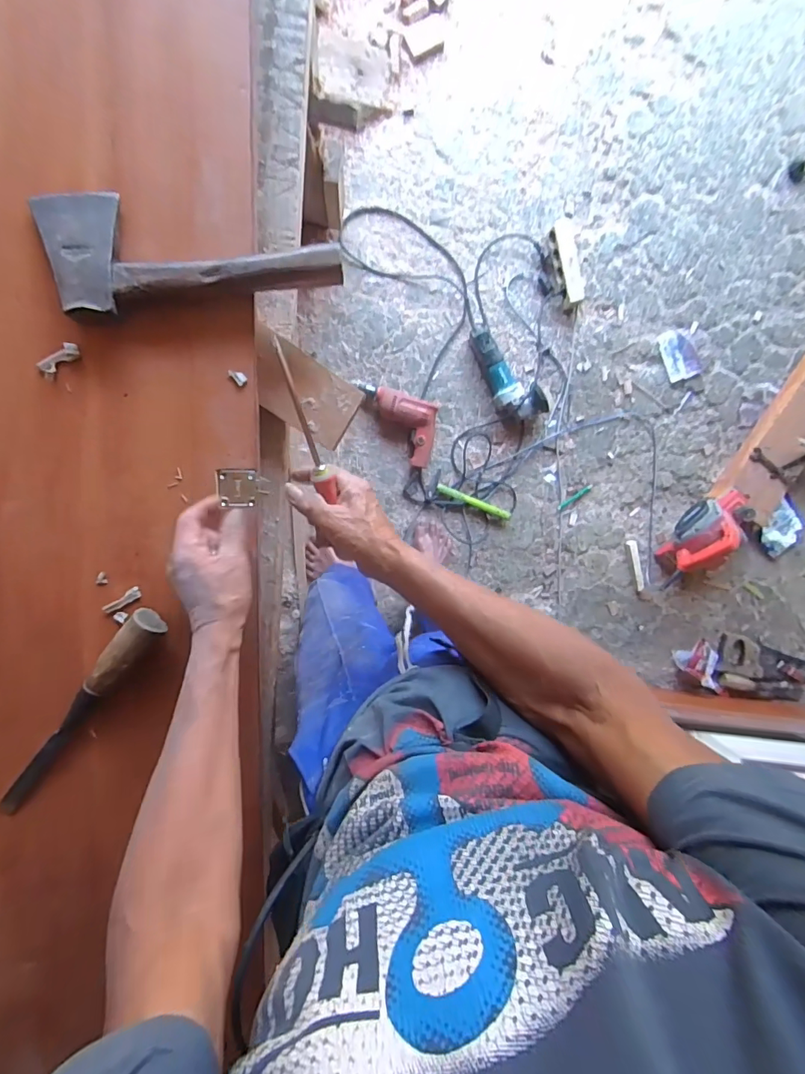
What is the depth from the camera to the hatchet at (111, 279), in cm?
45.8
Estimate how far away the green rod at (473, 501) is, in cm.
129.6
